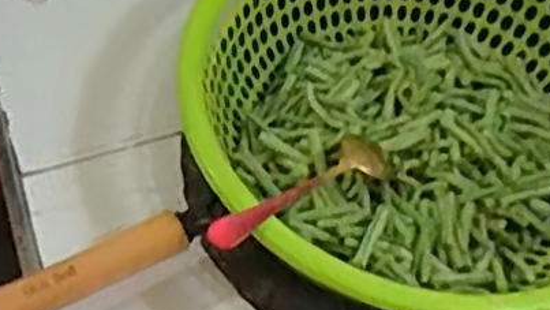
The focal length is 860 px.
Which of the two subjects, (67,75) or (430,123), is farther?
(67,75)

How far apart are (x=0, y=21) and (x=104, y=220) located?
0.22 meters

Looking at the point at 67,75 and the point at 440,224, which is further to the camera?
the point at 67,75

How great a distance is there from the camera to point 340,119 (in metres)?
0.65

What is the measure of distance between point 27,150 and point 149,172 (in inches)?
4.08

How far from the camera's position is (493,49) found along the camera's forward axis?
76.2 cm

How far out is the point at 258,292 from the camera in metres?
0.63

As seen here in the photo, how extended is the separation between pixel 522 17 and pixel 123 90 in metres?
0.34

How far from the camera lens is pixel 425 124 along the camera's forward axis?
2.158 ft

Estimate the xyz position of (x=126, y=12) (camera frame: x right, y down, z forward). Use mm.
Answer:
(-134, -128, 763)

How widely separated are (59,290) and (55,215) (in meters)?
0.11

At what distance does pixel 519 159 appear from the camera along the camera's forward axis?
674 millimetres

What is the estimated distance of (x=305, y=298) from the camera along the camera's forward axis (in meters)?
0.64

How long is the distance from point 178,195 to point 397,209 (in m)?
0.17

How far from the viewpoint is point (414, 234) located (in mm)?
617

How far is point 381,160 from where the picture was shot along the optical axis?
64.0 cm

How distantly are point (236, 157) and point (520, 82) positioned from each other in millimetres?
257

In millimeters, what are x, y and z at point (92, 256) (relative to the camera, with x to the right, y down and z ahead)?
(-123, 68, 572)

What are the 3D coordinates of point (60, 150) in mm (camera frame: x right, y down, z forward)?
(-173, -3, 685)

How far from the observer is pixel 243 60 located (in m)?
0.71
